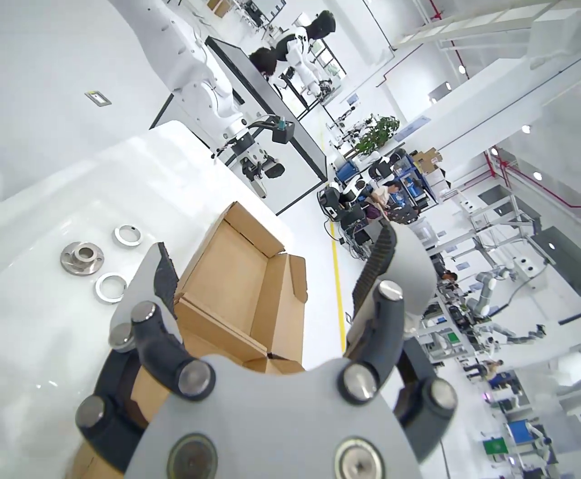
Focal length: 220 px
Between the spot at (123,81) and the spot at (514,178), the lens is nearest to the spot at (123,81).
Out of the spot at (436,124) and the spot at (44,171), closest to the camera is the spot at (44,171).
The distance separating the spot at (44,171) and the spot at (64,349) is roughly 138cm.
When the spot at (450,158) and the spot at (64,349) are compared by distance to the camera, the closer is the spot at (64,349).
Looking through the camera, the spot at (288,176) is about 105cm away.
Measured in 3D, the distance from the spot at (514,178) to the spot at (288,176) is 771cm.
